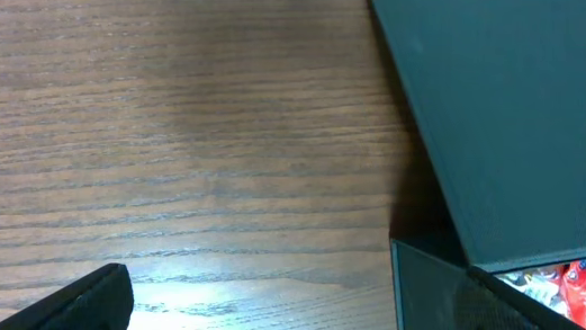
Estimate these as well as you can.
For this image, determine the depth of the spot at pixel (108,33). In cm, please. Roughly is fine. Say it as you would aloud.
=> twenty centimetres
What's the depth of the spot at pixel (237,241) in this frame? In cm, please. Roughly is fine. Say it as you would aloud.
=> twenty-one centimetres
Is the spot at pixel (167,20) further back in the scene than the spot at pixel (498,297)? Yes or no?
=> yes
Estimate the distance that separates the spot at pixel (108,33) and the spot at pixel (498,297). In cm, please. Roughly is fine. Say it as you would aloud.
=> twenty-two centimetres
